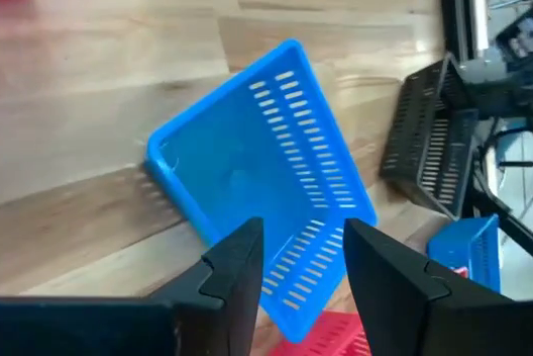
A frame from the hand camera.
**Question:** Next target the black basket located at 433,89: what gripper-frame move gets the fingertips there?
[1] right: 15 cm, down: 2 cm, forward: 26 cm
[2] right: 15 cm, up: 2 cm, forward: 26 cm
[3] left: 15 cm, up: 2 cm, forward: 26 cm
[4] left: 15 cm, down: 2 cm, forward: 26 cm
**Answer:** [2] right: 15 cm, up: 2 cm, forward: 26 cm

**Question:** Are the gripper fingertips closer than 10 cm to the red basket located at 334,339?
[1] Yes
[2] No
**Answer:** [2] No

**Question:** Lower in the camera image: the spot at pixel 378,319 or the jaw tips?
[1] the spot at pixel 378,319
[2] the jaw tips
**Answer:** [1] the spot at pixel 378,319

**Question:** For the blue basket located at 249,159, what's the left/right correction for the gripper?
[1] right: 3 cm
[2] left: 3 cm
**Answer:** [2] left: 3 cm

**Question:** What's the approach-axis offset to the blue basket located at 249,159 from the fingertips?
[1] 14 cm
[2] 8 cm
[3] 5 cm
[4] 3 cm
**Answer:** [1] 14 cm

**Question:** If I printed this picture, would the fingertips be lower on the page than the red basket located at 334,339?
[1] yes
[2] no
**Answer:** [2] no

